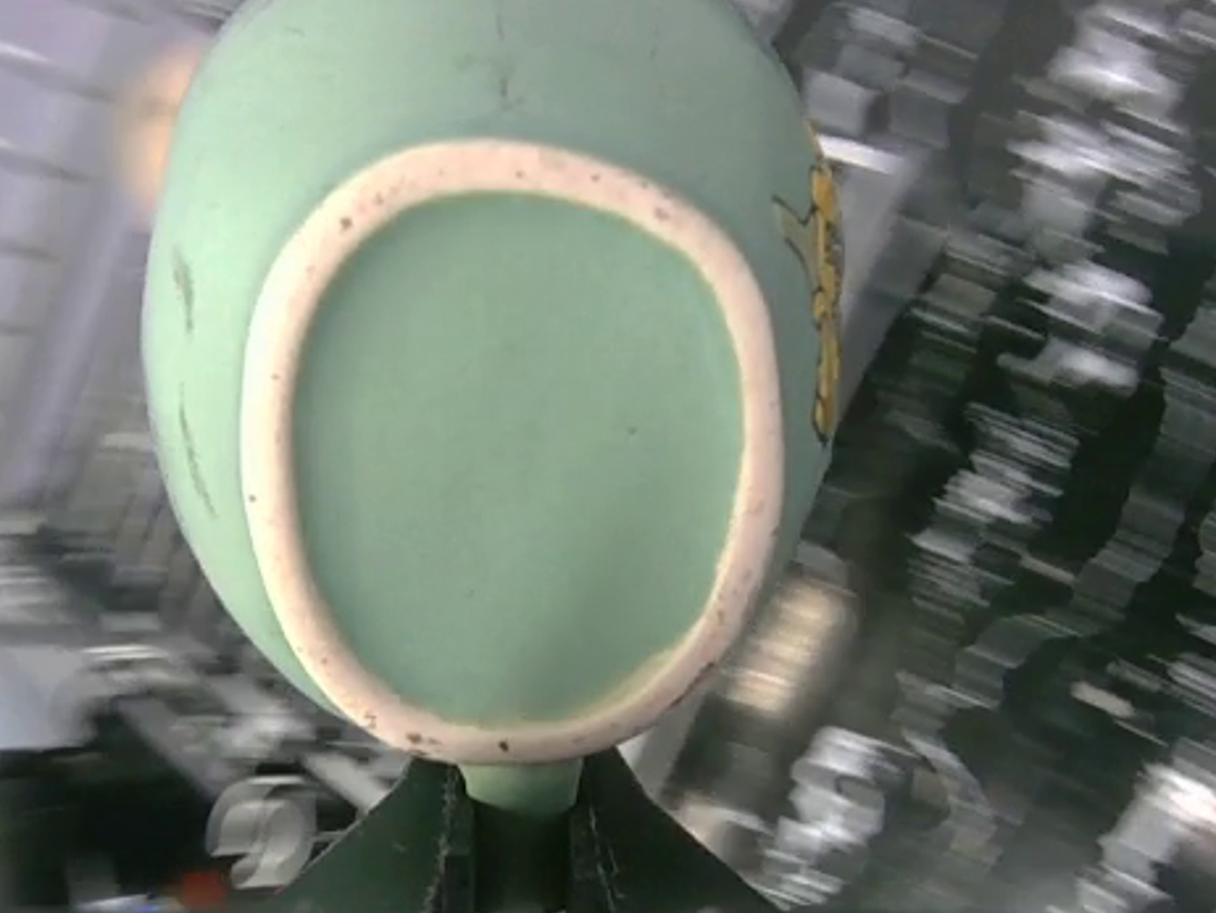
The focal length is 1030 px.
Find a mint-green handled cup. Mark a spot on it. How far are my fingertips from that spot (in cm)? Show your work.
Where the fingertips would meet: at (524, 735), depth ≈ 14.9 cm
Mint-green handled cup: at (493, 267), depth ≈ 8.2 cm
Forward = object depth - fingertip depth = 8.2 - 14.9 = -6.7 cm
Right of the fingertips ≈ -0.2 cm
Down from the fingertips ≈ -4.6 cm
Total distance = sqrt(forward^2 + right^2 + down^2) = sqrt((-6.7)^2 + (-0.2)^2 + (-4.6)^2) = 8.1 cm
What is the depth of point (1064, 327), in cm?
37.4
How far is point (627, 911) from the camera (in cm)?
7.7
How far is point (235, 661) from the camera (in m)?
0.564
